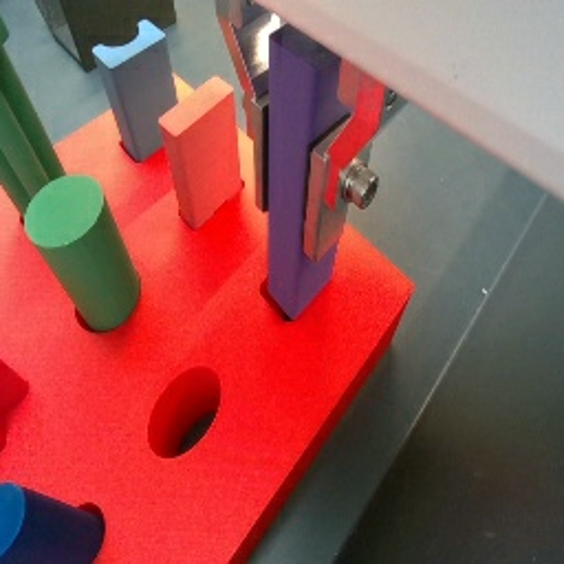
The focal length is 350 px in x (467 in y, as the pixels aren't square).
Need to know the nearer one: the board @ x=331, y=355 or the blue-grey block @ x=137, y=95.
A) the blue-grey block
B) the board
Answer: B)
Tell me the distance from the viewpoint to the dark-blue block @ x=40, y=532.
A) 10.3 cm
B) 4.7 cm
C) 2.1 cm
Answer: A)
Is the spot at pixel x=155, y=234 in excess of 40 cm from the lens?
A) Yes
B) No
Answer: B)
I'd like to know which is nearer the camera: the salmon-red block @ x=203, y=153 or the green peg @ x=80, y=254.
A) the salmon-red block
B) the green peg
Answer: B)
Distance of the tall purple block @ x=300, y=179 from the lens?
A) 12.6 cm
B) 8.9 cm
C) 18.0 cm
D) 25.6 cm
Answer: A)
How far does the camera sit from the spot at pixel x=87, y=217?
A) 7.2 cm
B) 14.4 cm
Answer: B)
Please compute the straight-line distance between the tall purple block @ x=300, y=179 and the salmon-red block @ x=203, y=153.
A) 4.4 cm
B) 7.7 cm
C) 2.5 cm
Answer: B)
